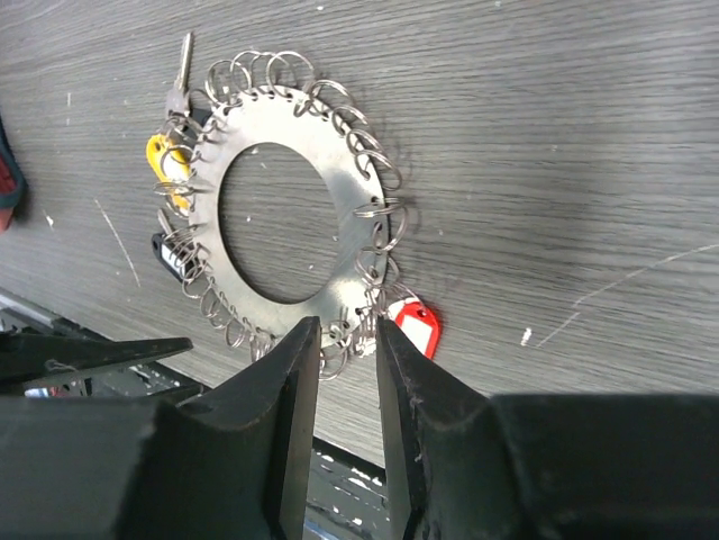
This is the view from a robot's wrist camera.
**Question:** If a printer prints this photo starting from its top edge, which of the red tag at pixel (416,320) or the yellow key at pixel (175,171) gets printed first?
**Answer:** The yellow key.

**Question:** Is the yellow key at pixel (175,171) closer to the image's left edge than to its right edge?
**Answer:** Yes.

**Question:** In a top-bottom mirrored copy of this photo, which side shows the yellow key at pixel (175,171), right or left?
**Answer:** Left.

**Question:** Rotate this image 180 degrees: would the red tag at pixel (416,320) then appear higher than the yellow key at pixel (175,171)?
**Answer:** Yes.

